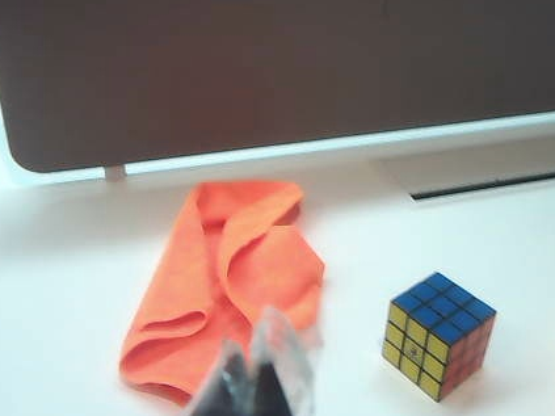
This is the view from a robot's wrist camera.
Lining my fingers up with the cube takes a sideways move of 10cm right.
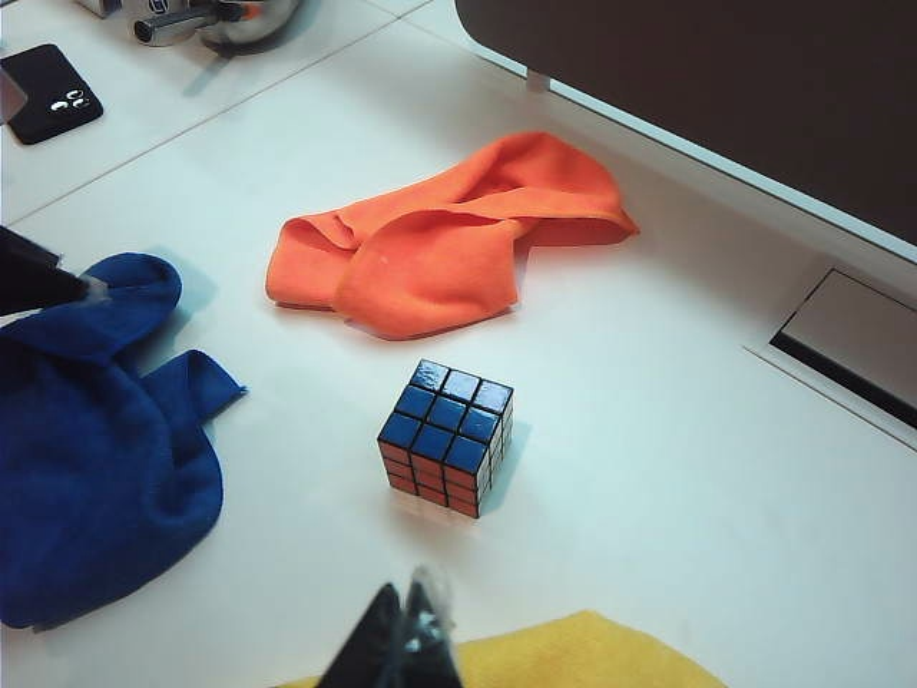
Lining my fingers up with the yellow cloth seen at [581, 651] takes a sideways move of 6cm right.
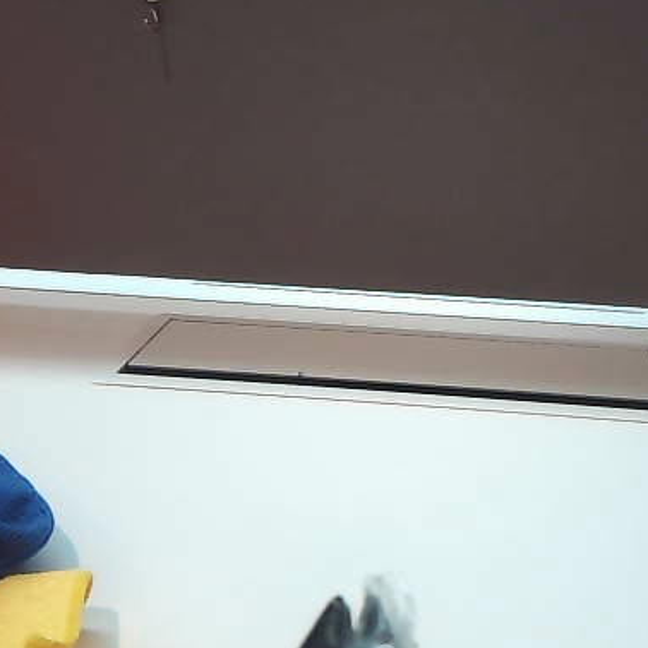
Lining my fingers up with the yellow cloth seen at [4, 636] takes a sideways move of 14cm left.
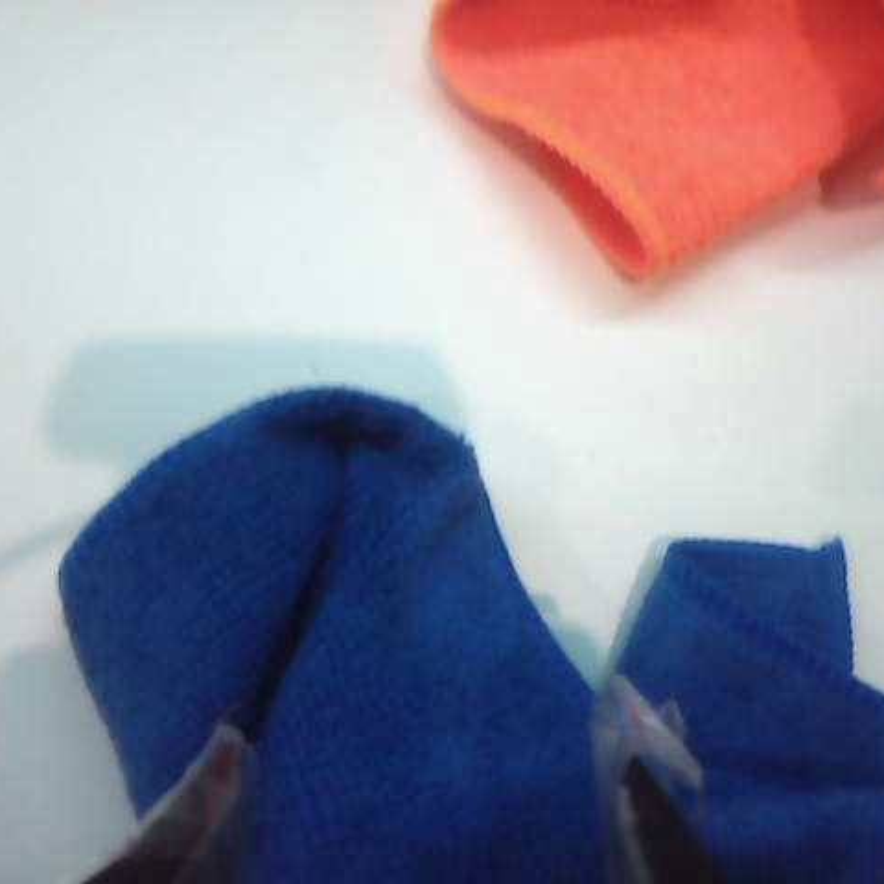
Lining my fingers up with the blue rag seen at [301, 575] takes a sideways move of 3cm left.
